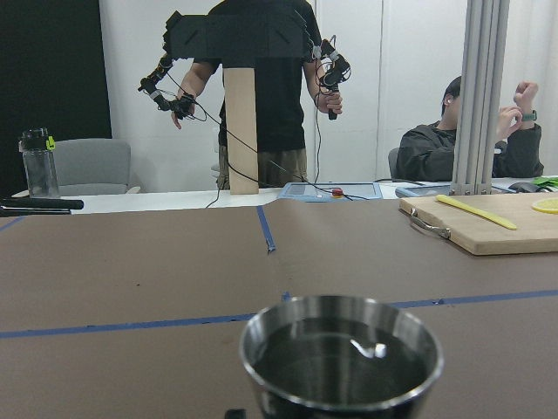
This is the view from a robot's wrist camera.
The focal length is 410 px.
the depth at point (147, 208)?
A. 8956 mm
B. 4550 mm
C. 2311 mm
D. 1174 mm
D
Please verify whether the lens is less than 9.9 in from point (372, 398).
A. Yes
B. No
A
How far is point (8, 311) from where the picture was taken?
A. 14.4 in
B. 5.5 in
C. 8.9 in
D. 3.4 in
A
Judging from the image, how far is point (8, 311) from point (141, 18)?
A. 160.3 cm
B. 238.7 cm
B
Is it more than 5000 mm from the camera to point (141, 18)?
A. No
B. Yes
A
